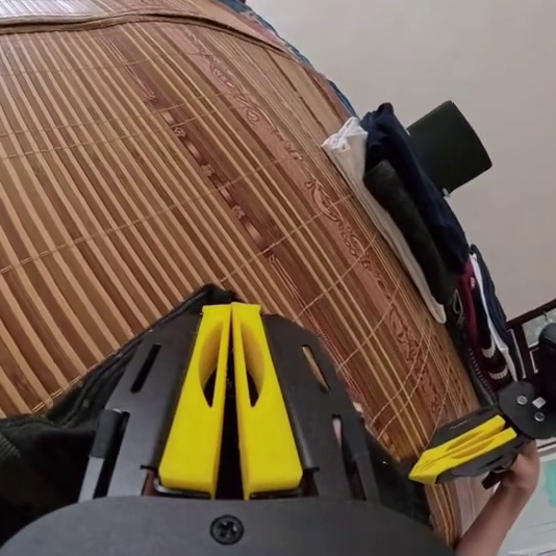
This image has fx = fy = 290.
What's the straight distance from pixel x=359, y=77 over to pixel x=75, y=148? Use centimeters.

Estimated: 292.6 cm.

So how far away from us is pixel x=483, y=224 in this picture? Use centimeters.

233.1 cm from the camera.

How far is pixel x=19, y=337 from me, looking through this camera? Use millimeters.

The camera is 107 mm from pixel x=19, y=337.

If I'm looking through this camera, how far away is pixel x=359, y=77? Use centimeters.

It's roughly 233.9 cm from the lens.

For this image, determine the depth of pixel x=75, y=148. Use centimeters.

About 17.5 cm from the camera.

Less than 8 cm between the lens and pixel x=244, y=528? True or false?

true

